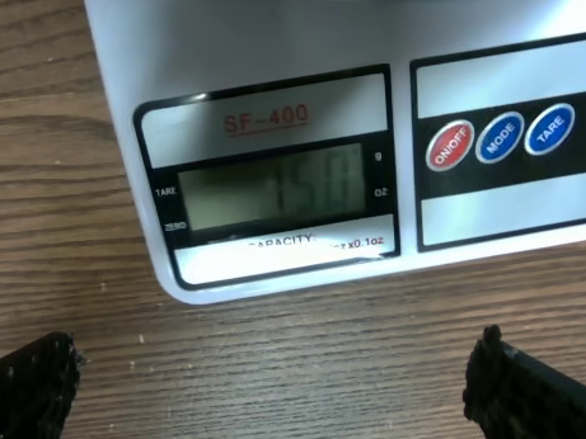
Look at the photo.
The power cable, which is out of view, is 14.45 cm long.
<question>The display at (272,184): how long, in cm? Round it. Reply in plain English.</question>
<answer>close to 5cm</answer>
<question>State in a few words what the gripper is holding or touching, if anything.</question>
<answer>Nothing</answer>
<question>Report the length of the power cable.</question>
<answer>The power cable is 14.45 cm long.</answer>
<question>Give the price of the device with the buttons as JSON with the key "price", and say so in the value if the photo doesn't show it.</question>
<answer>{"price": "can't tell from the photo"}</answer>
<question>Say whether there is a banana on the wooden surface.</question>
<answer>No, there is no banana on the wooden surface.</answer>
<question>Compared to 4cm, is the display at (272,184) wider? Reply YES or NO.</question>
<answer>NO.</answer>
